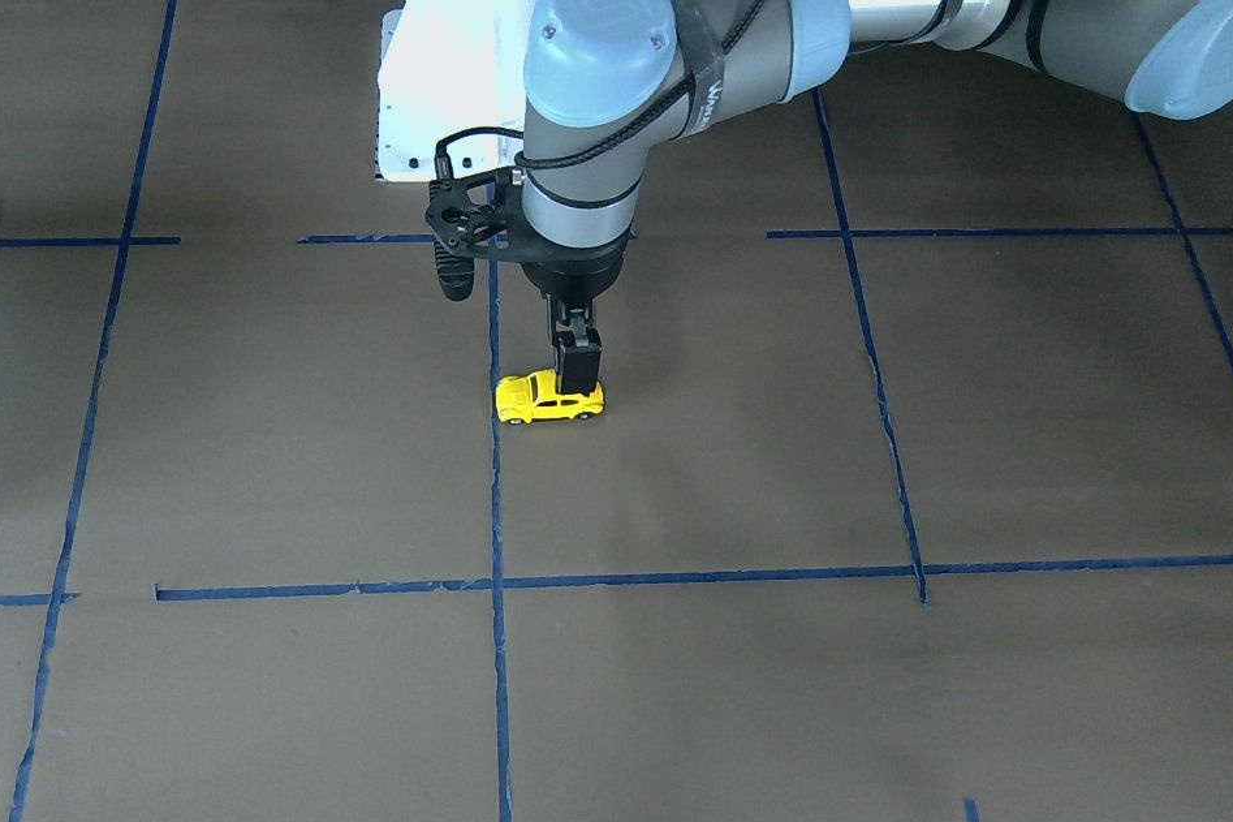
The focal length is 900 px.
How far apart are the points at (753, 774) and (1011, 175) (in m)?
0.774
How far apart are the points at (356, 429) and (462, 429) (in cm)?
10.5
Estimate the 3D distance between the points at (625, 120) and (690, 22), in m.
0.064
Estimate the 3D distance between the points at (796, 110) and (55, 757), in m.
1.041
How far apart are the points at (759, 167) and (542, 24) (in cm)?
66.7
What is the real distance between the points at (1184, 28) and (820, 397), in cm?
41.6
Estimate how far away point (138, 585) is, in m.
0.818
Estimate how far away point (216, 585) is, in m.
0.819
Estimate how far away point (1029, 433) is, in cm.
92.4
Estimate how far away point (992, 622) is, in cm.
84.3
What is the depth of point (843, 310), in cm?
97.6
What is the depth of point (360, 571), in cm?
83.4
